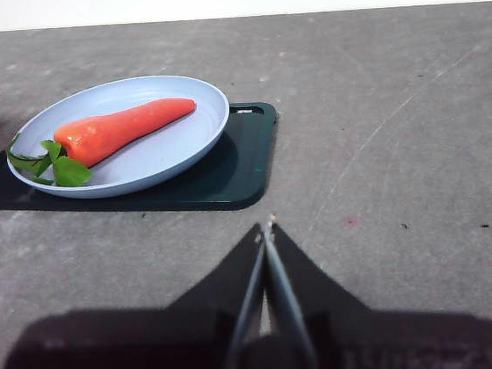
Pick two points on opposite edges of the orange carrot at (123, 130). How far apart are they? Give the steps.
Actual span ≈ 13.1 cm
Edges: (65, 148), (191, 110)
Span in the image = √((191 − 65)² + (148 − 110)²) = 132 px
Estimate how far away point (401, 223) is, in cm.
28.0
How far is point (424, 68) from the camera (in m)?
0.481
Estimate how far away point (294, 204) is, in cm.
30.8
